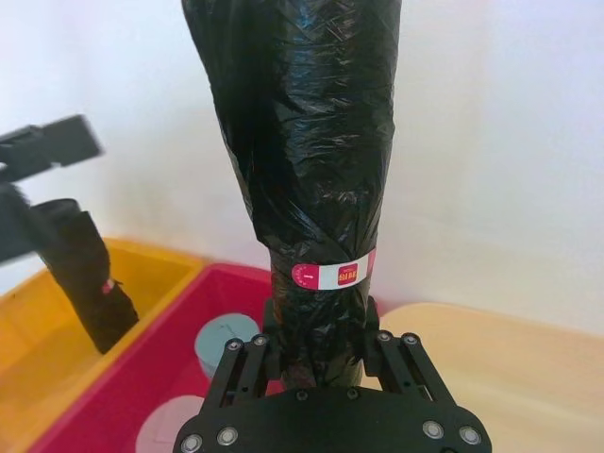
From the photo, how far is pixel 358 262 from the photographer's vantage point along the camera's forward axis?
0.126 meters

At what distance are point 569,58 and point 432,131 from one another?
0.263 feet

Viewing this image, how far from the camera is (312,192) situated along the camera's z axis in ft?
0.341

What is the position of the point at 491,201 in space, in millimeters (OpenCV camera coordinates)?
(129, -17, 253)

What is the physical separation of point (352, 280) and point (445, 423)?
0.050 m

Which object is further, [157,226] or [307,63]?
[157,226]

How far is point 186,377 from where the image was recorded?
0.343 metres

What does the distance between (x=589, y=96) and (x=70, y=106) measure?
44.7 cm

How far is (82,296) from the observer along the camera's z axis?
331mm

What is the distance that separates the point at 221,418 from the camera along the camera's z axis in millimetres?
104

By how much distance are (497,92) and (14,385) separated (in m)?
0.481

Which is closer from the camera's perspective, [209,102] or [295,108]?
[295,108]

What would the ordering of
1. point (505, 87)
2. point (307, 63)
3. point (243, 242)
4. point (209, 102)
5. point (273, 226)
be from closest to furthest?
point (307, 63) → point (273, 226) → point (505, 87) → point (209, 102) → point (243, 242)

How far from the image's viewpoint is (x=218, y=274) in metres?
0.377

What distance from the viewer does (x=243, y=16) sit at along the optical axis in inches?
3.28

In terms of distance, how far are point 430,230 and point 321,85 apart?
0.222 meters

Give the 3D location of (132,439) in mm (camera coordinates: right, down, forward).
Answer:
(-139, 173, 298)

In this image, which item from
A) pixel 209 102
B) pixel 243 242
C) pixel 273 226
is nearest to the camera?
pixel 273 226

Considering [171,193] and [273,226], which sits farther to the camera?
[171,193]

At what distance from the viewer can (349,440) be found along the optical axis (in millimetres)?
95

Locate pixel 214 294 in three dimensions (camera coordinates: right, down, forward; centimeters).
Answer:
(-9.0, 6.9, 37.6)

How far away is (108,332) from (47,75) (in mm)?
269

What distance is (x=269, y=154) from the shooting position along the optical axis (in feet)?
0.326
